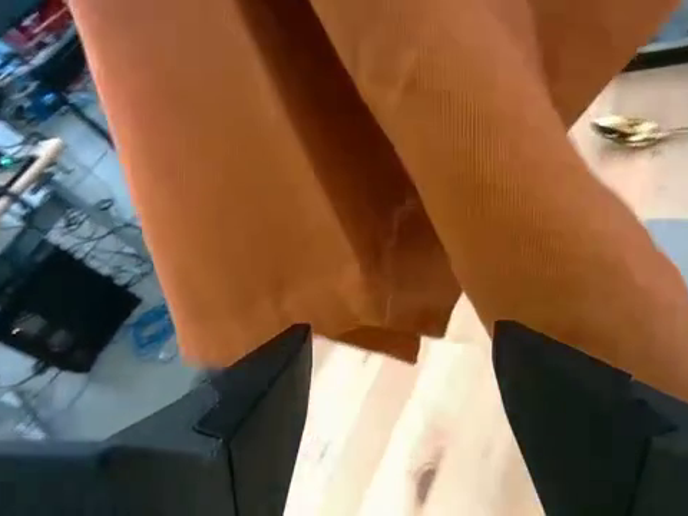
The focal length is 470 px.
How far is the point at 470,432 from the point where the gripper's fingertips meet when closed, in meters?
0.257

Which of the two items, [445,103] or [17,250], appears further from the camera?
[17,250]

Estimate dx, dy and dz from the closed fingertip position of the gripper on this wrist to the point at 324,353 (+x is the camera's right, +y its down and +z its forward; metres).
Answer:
(-0.033, 0.072, 0.343)

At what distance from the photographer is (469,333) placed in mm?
378

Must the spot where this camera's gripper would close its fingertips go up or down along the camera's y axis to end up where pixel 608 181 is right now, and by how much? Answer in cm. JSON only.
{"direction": "up", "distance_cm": 8.7}

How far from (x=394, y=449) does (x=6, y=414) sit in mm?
2746

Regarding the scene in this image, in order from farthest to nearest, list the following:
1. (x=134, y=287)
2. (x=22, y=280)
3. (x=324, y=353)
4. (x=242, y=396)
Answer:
(x=134, y=287), (x=22, y=280), (x=324, y=353), (x=242, y=396)

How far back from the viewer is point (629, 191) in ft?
1.229

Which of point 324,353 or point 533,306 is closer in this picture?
point 533,306

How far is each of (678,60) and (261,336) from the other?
488mm

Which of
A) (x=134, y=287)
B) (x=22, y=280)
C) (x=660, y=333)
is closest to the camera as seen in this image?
(x=660, y=333)

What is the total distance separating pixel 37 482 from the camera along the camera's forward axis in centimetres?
3.6

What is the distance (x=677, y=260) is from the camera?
0.320 meters

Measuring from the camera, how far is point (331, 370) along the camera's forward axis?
43.5 cm

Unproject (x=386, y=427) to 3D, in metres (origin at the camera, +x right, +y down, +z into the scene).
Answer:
(0.034, 0.136, 0.369)

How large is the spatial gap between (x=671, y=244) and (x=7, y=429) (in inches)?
117.16

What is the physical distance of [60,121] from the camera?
2.615 m

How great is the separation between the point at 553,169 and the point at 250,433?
3.19 inches

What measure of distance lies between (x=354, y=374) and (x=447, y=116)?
34.4 cm

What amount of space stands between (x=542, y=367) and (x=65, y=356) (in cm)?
261.8

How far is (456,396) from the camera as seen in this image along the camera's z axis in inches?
13.85

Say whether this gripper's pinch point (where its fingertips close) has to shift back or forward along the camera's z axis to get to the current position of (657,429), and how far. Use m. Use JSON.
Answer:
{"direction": "back", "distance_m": 0.052}

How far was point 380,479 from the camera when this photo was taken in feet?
1.135

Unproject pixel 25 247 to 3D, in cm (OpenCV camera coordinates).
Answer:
(-146.8, -4.9, 218.7)

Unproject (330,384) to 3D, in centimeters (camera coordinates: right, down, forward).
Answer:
(-1.2, 11.6, 42.5)

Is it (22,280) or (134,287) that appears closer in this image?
(22,280)

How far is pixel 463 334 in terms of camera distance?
0.380 metres
